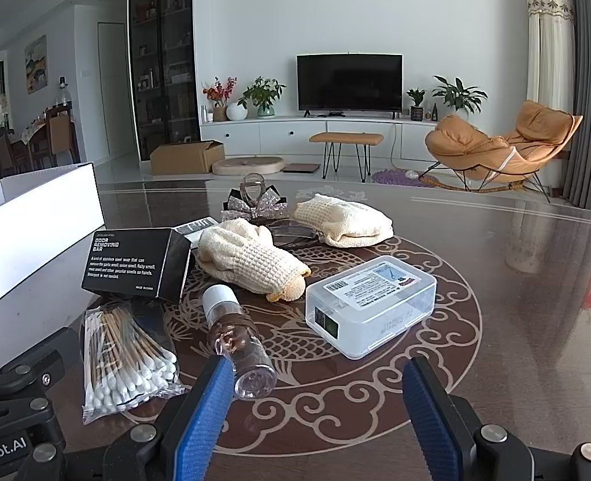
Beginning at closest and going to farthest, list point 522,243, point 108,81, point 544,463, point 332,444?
point 544,463, point 332,444, point 522,243, point 108,81

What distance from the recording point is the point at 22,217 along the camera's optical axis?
0.364 metres

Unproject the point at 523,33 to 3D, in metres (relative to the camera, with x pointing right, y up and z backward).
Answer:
(1.811, 1.761, -2.128)

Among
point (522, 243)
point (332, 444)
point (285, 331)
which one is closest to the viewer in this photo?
point (332, 444)

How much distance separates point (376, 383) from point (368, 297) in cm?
6.3

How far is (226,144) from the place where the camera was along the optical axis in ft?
10.315

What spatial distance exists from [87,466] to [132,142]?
484.2cm

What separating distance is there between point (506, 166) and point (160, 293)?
185.3cm

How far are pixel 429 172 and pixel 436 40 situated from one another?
1.245m

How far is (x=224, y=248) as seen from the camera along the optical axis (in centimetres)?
32.0

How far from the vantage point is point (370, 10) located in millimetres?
2485

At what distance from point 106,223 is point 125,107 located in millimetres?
4418

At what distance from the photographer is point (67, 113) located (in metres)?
3.632

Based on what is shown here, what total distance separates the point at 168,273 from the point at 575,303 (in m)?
0.383

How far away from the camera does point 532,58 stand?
1993 mm

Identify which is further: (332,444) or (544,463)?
(332,444)

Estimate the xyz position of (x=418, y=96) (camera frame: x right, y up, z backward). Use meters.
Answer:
(0.979, 1.191, -2.624)

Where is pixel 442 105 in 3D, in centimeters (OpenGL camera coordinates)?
(118.2, 113.2, -261.6)

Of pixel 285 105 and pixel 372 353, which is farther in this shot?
pixel 285 105

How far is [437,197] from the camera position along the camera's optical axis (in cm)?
55.7

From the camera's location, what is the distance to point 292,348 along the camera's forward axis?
0.251 m

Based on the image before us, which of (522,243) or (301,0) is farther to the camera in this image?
(301,0)

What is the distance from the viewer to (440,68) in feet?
8.224
